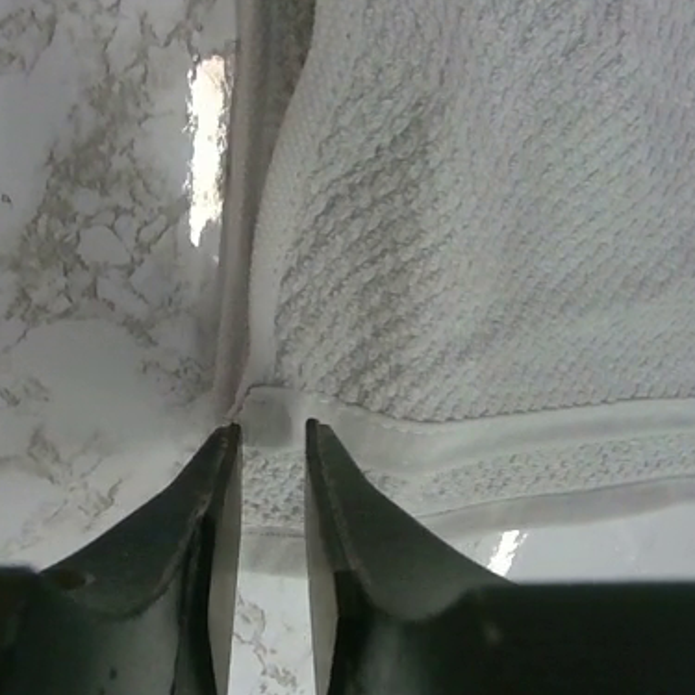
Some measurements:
<question>my fingertips and the towel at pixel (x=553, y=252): how far apart? Give it in centimeters. Tell me briefly.</question>
<answer>It measures 7.7 centimetres.</answer>
